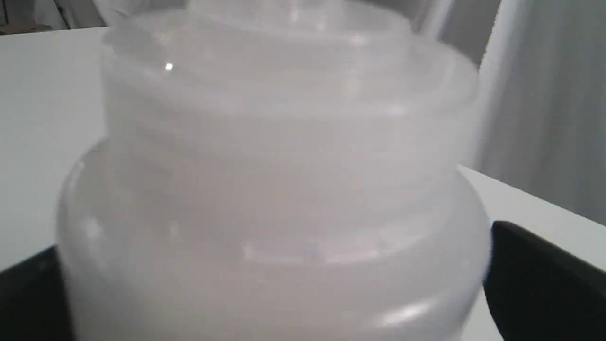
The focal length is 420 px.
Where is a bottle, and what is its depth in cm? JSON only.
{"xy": [272, 219], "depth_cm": 30.5}
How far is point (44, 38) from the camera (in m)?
0.573
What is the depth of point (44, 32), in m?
0.594
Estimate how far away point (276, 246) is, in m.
0.279
